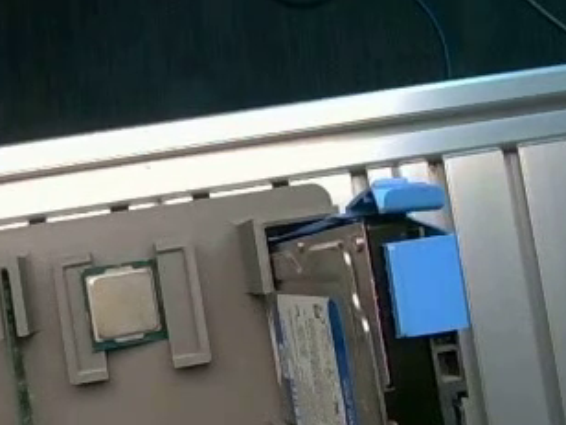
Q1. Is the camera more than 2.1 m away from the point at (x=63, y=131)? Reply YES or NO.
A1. NO

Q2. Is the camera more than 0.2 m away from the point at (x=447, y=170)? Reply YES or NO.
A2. YES

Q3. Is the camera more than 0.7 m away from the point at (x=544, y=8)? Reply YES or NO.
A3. YES

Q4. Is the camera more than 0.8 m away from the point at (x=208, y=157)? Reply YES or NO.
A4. NO

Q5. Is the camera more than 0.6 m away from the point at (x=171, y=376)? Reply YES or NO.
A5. NO

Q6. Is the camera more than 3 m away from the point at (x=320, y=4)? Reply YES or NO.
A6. NO

